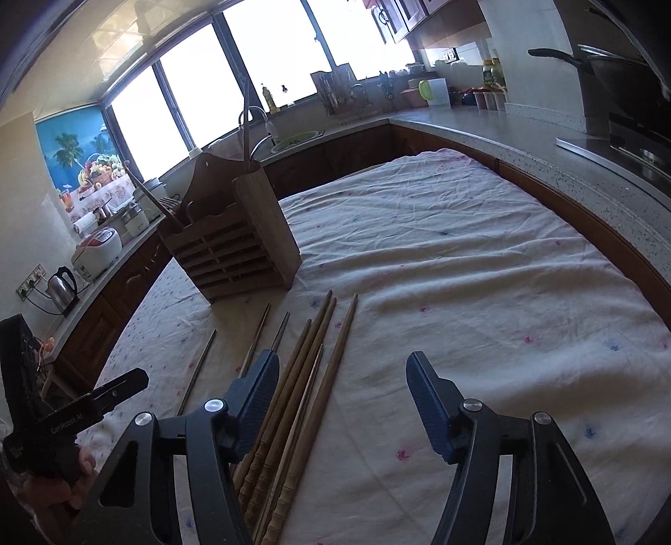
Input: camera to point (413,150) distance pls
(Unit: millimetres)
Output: approx. 897 millimetres
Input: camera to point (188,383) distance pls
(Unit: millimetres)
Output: approx. 228 millimetres
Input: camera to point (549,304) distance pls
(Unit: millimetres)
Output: approx. 159 millimetres
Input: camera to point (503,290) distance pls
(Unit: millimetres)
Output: approx. 188 millimetres
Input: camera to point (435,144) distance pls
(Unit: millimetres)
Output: approx. 635 millimetres
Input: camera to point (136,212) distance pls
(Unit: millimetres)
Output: approx. 1248 millimetres
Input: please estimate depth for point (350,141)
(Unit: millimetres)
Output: approx. 1149 millimetres
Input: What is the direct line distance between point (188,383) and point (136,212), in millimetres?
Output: approx. 1669 millimetres
